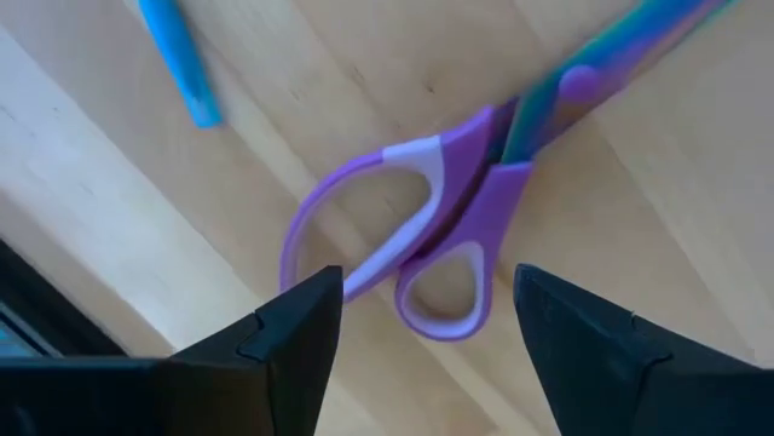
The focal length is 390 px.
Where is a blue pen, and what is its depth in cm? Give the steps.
Position in the image: (165, 19)
Edges: (168, 67), (197, 54)
Span in pixels = sqrt((197 - 168)^2 + (67 - 54)^2) = 32 px
Physical span ≈ 1.1 cm
Depth = focal length * physical span / span in pixels = 390 * 1.1 / 32 = 13.4 cm
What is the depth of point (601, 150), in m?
0.112
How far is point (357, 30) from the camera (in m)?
0.116
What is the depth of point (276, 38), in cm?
12.2
